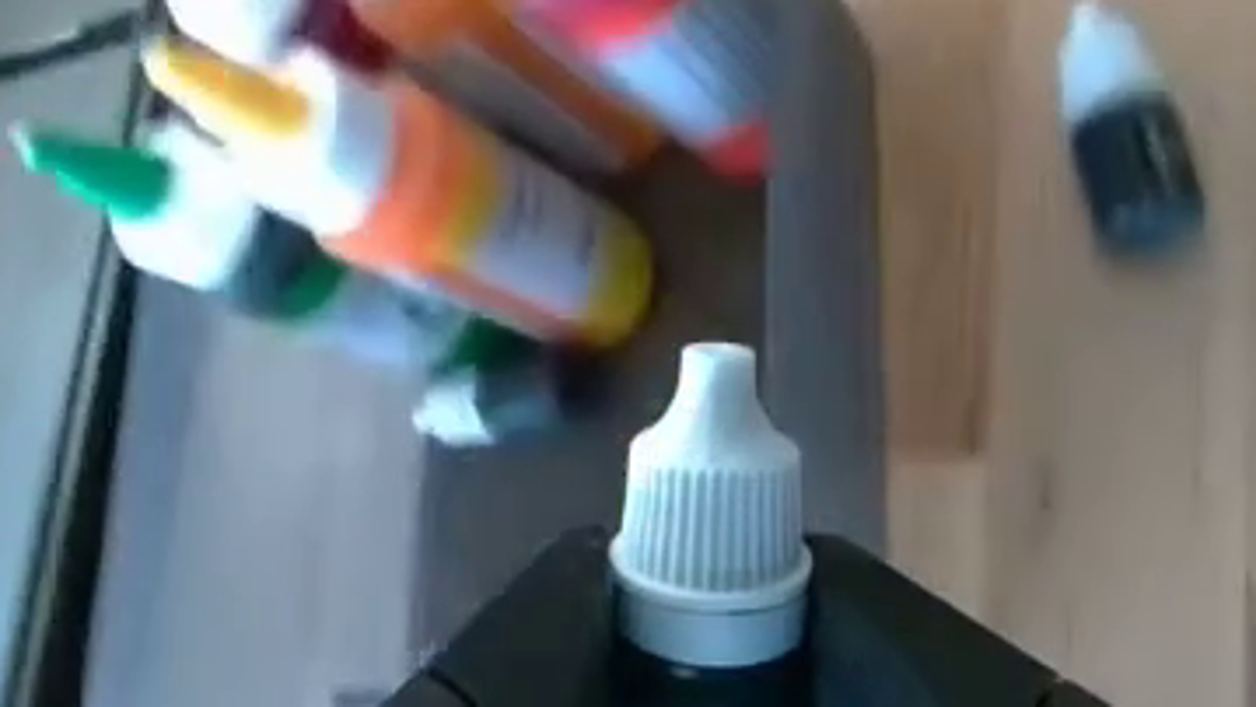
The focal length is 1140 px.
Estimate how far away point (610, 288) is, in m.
0.247
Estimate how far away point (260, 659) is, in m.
0.310
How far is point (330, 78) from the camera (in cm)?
19.0
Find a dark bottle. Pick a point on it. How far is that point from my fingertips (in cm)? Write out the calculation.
Where the fingertips would meet: pixel (727, 592), depth ≈ 11.0 cm
Dark bottle: pixel (715, 512), depth ≈ 9.0 cm
Ahead = object depth - fingertip depth = 9.0 - 11.0 = -2.0 cm
Right of the fingertips ≈ -0.3 cm
Down from the fingertips ≈ -1.0 cm
Total distance = sqrt(ahead^2 + right^2 + down^2) = sqrt((-2.0)^2 + (-0.3)^2 + (-1.0)^2) = 2.3 cm
